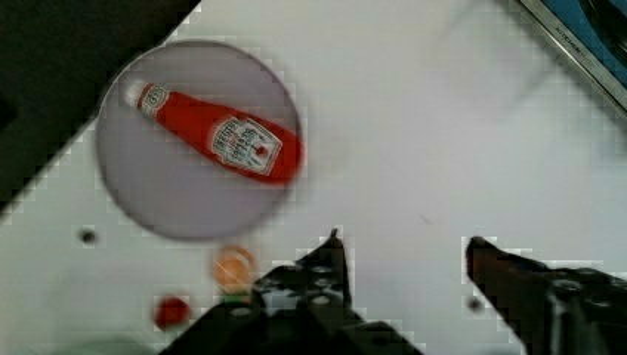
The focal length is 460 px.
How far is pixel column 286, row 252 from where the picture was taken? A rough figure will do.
51 centimetres
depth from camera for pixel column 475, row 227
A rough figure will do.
51 centimetres
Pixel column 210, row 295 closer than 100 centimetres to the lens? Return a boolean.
true
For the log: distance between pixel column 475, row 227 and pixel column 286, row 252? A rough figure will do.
21 centimetres
